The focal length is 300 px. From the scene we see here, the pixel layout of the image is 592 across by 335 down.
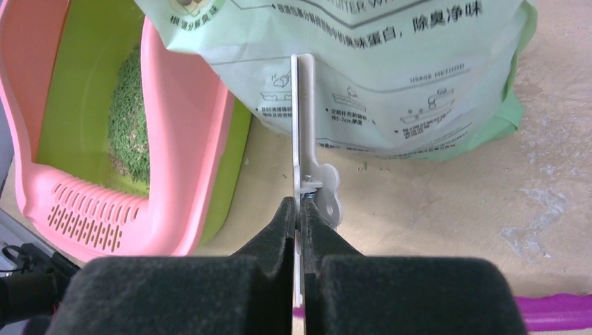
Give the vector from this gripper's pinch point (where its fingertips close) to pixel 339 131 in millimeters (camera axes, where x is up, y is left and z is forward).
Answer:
(39, -23, 24)

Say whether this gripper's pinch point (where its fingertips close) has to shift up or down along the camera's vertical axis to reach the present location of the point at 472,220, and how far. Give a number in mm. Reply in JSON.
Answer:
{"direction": "down", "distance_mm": 25}

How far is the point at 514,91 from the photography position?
25.2cm

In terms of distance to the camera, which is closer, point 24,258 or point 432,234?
point 432,234

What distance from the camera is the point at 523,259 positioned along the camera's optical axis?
0.778 feet

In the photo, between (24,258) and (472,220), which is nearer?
(472,220)

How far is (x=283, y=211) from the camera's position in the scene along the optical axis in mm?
121

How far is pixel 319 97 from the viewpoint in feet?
0.529

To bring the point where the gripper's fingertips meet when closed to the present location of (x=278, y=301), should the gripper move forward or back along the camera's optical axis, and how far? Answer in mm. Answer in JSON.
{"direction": "back", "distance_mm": 99}

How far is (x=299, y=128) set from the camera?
155 millimetres

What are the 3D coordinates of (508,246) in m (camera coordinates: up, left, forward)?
(-0.059, -0.167, 0.242)

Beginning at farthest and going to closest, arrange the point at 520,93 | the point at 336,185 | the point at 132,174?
the point at 132,174 → the point at 520,93 → the point at 336,185

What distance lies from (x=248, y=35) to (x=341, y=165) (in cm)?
17.1

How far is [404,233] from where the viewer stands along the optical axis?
0.897ft

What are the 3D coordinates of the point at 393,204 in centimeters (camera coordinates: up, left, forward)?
(-2.9, -8.5, 28.0)

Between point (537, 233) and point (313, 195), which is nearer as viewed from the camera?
point (313, 195)

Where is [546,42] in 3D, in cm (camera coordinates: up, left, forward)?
(10.7, -20.2, 24.7)

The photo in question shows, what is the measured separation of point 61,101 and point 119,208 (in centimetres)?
20.1

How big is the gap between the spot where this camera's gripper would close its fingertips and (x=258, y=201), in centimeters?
19.1

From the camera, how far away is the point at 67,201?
32.8 cm

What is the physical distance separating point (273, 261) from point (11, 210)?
67.3 cm

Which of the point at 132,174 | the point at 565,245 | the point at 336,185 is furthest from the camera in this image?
the point at 132,174

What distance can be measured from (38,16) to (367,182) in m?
0.414

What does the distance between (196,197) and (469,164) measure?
0.237 meters

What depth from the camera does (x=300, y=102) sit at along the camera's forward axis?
0.504 ft

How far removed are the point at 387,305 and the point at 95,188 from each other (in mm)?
378

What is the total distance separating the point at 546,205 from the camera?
0.771ft
